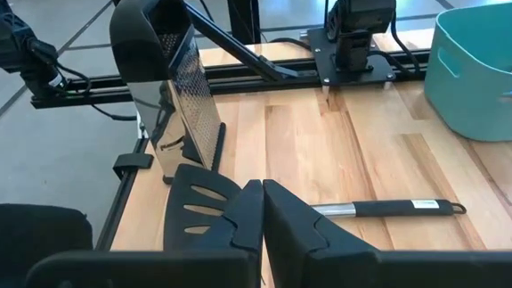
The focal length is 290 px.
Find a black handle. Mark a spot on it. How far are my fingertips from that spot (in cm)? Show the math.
Where the fingertips would meet: at (265, 190), depth ≈ 10.9 cm
Black handle: at (428, 207), depth ≈ 32.4 cm
Forward = object depth − fingertip depth = 32.4 − 10.9 = 21.5 cm
Right of the fingertips ≈ 20.7 cm
Down from the fingertips ≈ 5.6 cm
Distance = √(forward² + right² + down²) = √(21.5² + 20.7² + 5.6²) = 30.4 cm
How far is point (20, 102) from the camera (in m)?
2.207
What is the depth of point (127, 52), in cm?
27.2
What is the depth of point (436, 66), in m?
0.420
